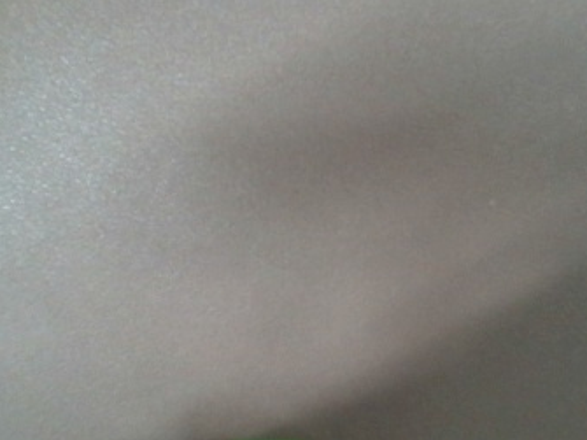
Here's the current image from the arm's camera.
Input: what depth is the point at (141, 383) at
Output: Around 15.4 centimeters.
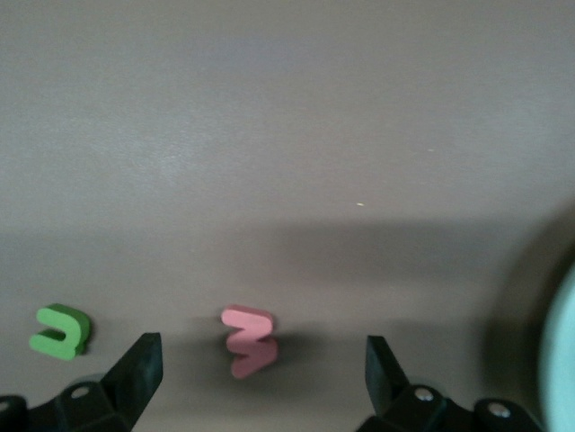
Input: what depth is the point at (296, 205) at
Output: Around 17.5 centimeters.
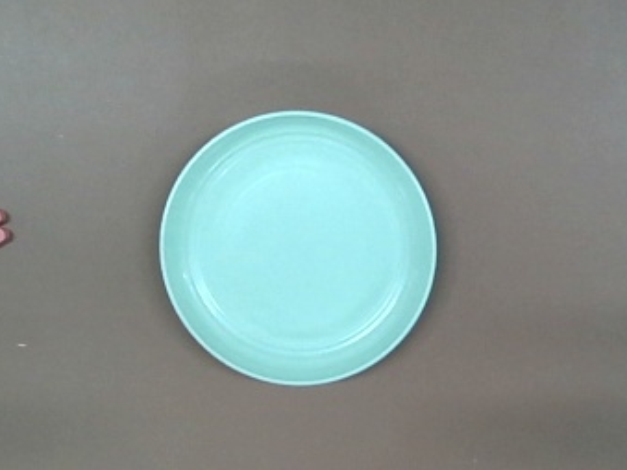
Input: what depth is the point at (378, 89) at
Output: Around 52.6 centimeters.
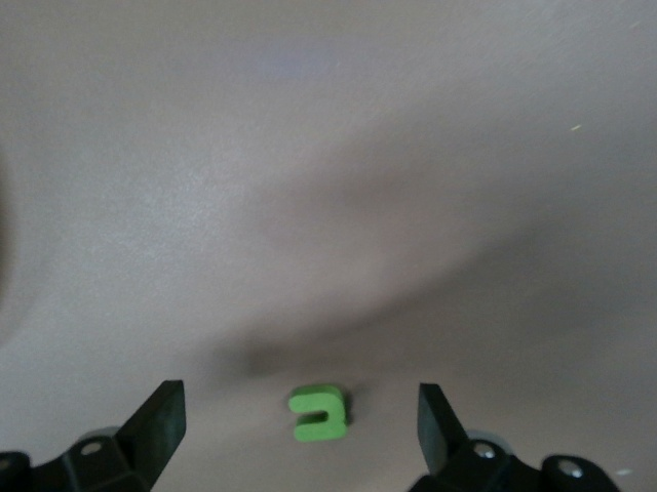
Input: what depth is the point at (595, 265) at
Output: Around 17.3 centimeters.
